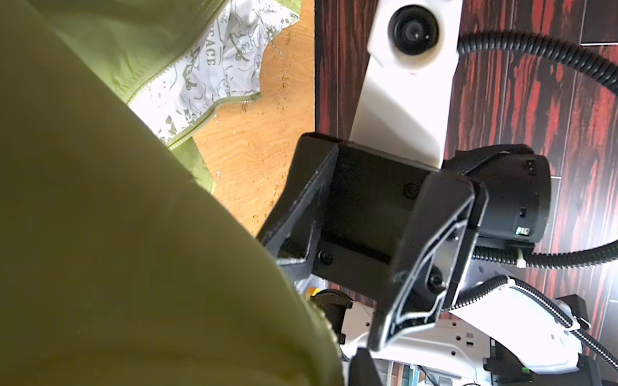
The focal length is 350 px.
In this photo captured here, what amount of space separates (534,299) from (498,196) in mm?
162

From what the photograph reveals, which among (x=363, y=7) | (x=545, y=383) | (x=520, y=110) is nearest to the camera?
(x=545, y=383)

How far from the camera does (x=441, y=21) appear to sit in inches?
5.22

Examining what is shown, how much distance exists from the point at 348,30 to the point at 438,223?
2.165ft

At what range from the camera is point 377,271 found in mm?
180

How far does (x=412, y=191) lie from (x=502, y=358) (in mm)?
364

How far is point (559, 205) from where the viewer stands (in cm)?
67.0

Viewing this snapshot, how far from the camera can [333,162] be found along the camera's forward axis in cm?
17.5

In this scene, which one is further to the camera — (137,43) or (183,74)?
(183,74)

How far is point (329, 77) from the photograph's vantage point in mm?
761

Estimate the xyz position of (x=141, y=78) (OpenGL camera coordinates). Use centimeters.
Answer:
(-12.3, 8.0, -26.4)

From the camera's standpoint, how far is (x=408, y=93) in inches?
5.94

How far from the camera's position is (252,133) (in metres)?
0.516

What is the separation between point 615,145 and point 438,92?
682 mm

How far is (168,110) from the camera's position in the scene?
1.042 feet

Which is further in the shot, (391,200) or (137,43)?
(137,43)

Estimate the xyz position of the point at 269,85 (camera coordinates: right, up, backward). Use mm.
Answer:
(-58, 158, -547)

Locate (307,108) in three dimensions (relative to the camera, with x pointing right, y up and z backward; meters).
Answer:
(0.000, 0.159, -0.698)

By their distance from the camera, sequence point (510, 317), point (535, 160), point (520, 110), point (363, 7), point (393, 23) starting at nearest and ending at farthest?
point (393, 23) < point (535, 160) < point (510, 317) < point (520, 110) < point (363, 7)

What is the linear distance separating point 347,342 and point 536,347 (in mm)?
239

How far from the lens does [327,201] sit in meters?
0.183

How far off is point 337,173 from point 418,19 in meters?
0.076

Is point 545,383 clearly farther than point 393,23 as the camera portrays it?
Yes
